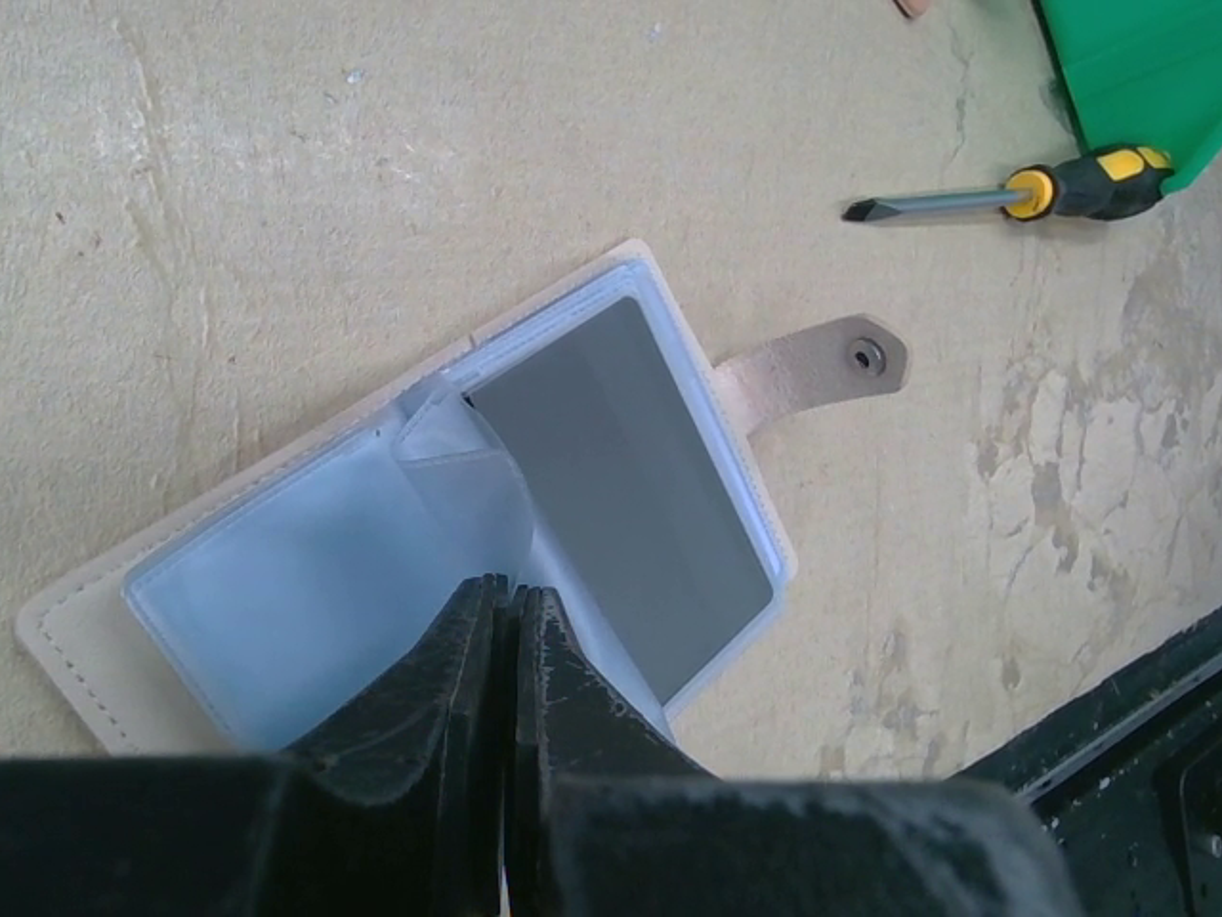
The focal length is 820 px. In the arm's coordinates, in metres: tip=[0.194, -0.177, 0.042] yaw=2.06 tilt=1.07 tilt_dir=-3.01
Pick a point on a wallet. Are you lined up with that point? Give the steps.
Wallet: at (547, 467)
Going straight down, the gripper lands at: (434, 594)
Gap right in the picture ≈ 0.024 m
Gap up in the picture ≈ 0.029 m
Picture right, in the arm's axes = (cos(yaw), sin(yaw)) = (cos(2.06), sin(2.06)) = (-0.470, 0.883)
Picture up, in the arm's axes = (-sin(yaw), cos(yaw)) = (-0.883, -0.470)
Move = gap right * picture right + gap up * picture up = 0.024 * (-0.470, 0.883) + 0.029 * (-0.883, -0.470) = (-0.037, 0.008) m
Target = tip + move = (0.194, -0.177) + (-0.037, 0.008) = (0.157, -0.169) m
Distance to move = sqrt((-0.037)^2 + 0.008^2) = 0.038 m
Lined up (within 0.02 m)? 0.038 >= 0.02, so no
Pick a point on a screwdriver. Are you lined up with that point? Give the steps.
Screwdriver: at (1102, 186)
Going straight down, the gripper lands at: (434, 594)
Gap right in the picture ≈ 0.264 m
Gap up in the picture ≈ 0.154 m
Picture right, in the arm's axes = (cos(yaw), sin(yaw)) = (cos(2.06), sin(2.06)) = (-0.470, 0.883)
Picture up, in the arm's axes = (-sin(yaw), cos(yaw)) = (-0.883, -0.470)
Move = gap right * picture right + gap up * picture up = 0.264 * (-0.470, 0.883) + 0.154 * (-0.883, -0.470) = (-0.260, 0.161) m
Target = tip + move = (0.194, -0.177) + (-0.260, 0.161) = (-0.066, -0.016) m
Distance to move = sqrt((-0.260)^2 + 0.161^2) = 0.306 m
Lined up (within 0.02 m)? 0.306 >= 0.02, so no
